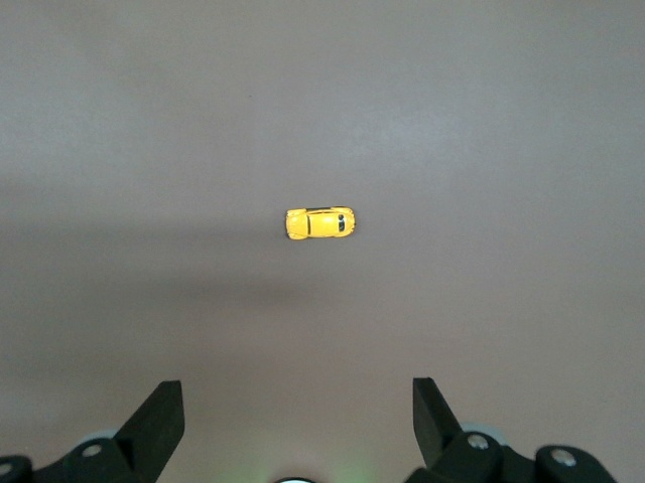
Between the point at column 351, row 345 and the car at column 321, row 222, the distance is twenty-two centimetres.
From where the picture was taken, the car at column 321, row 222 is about fifty-nine centimetres away.
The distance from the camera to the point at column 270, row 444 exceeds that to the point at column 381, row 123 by ten centimetres.
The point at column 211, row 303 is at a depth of sixty-five centimetres.
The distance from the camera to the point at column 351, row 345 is sixty-six centimetres.
